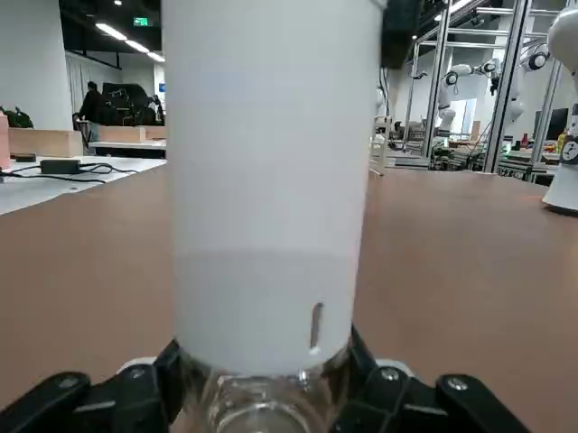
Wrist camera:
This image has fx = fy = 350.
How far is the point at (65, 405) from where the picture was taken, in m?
0.092 meters
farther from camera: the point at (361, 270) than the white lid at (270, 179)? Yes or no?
yes
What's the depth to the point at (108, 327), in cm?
24.1 centimeters
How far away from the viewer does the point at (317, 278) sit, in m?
0.100 meters
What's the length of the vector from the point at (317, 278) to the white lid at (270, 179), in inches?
1.2 inches
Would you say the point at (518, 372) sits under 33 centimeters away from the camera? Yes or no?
yes
